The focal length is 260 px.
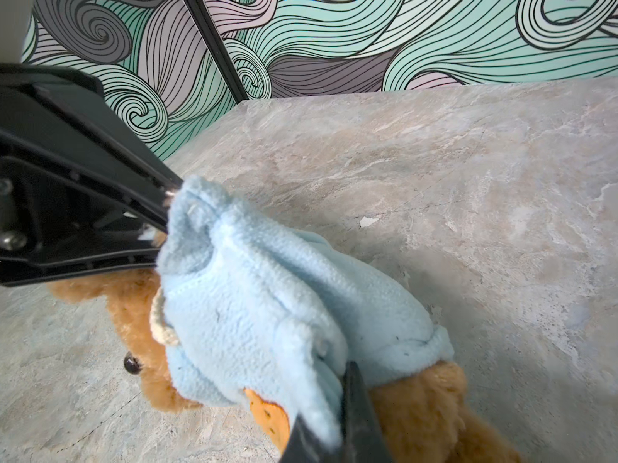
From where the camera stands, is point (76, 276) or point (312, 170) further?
point (312, 170)

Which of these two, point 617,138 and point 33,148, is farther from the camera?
point 617,138

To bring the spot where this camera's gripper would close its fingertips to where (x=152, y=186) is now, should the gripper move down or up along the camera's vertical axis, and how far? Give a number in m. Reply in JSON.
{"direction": "up", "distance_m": 0.065}

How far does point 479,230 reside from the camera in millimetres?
227

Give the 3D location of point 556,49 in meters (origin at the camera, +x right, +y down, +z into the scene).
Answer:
(0.362, -0.250, 0.341)

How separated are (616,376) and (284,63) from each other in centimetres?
73.1

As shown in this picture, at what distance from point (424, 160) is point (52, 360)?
1.585ft

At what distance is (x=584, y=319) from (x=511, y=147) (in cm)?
19.8

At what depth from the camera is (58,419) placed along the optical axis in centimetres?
26.7

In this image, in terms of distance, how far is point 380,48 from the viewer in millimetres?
489

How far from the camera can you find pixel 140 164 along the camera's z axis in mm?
106

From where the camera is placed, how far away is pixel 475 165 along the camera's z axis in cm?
28.2

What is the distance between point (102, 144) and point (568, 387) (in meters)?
0.260

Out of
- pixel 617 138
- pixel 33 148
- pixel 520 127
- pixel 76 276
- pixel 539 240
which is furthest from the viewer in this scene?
pixel 520 127

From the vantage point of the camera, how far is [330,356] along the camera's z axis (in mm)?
79

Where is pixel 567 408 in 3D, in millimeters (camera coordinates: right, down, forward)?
(148, 95, 135)

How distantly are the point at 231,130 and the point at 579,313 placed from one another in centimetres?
65.2

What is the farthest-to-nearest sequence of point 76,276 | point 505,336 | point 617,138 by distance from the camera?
point 617,138
point 505,336
point 76,276

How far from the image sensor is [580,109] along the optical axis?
27.9cm

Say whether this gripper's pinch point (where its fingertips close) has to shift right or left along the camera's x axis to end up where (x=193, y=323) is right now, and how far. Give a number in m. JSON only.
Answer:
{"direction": "left", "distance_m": 0.050}

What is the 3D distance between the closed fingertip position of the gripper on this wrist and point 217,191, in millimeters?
76

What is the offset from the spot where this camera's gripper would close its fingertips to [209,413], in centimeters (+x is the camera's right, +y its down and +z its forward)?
(-8.5, 8.4, 12.0)

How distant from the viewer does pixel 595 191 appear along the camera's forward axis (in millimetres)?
208

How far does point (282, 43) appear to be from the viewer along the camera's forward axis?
613mm

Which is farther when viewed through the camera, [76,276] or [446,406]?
[76,276]

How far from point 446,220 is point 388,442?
21.2 cm

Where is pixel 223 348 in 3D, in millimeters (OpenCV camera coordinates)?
(-30, 39, 97)
